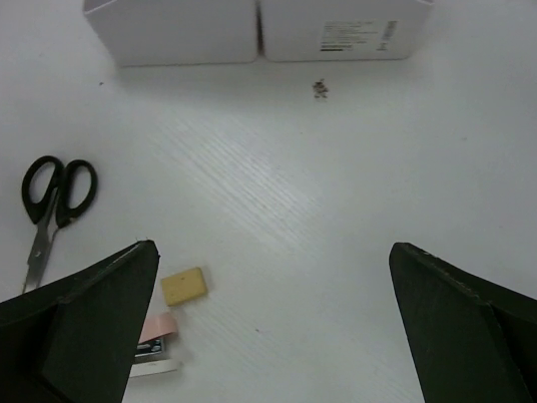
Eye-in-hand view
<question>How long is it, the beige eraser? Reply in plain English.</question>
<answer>At full length, the beige eraser measures close to 3.2 cm.</answer>
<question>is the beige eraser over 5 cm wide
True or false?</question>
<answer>False</answer>
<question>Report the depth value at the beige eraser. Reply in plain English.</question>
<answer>The scene depth at the beige eraser is 30.6 cm.</answer>
